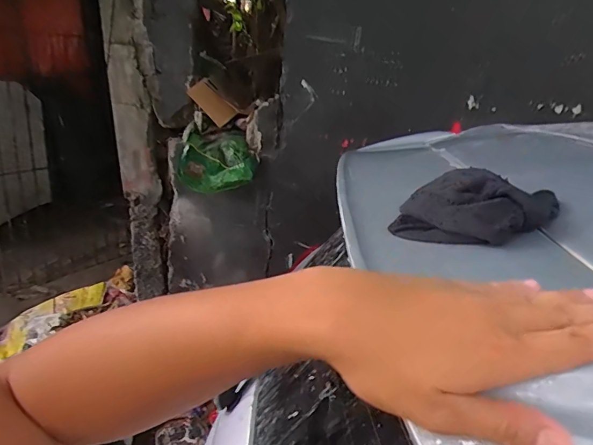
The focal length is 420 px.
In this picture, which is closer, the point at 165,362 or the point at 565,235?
the point at 165,362

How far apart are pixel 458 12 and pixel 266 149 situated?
0.885 meters

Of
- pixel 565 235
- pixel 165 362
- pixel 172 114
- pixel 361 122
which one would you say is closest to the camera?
pixel 165 362

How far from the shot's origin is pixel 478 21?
1.540m

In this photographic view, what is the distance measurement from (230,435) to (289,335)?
1.637 ft

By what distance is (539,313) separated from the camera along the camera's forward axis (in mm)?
247

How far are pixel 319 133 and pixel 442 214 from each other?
1362 mm

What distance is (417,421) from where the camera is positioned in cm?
22.0

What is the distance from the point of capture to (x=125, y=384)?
0.923ft

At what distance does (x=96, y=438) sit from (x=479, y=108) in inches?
66.72

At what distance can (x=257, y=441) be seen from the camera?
0.572 meters

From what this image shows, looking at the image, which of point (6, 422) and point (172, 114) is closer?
point (6, 422)

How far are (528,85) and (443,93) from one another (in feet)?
1.039

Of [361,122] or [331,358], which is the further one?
[361,122]

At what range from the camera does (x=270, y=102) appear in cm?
168.4

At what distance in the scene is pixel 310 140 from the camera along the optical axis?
1.745m

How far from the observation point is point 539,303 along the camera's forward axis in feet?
0.852

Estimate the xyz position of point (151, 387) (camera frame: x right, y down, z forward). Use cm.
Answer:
(-9.6, 10.9, 27.9)

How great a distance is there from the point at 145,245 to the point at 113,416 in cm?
197.9

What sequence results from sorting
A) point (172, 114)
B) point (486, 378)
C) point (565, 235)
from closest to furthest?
point (486, 378) < point (565, 235) < point (172, 114)

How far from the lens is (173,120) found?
194.4 cm

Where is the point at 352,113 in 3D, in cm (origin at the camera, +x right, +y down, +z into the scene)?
(22.6, -43.8, 169.9)

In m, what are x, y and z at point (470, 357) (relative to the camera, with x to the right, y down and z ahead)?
(0.088, 0.068, 0.212)
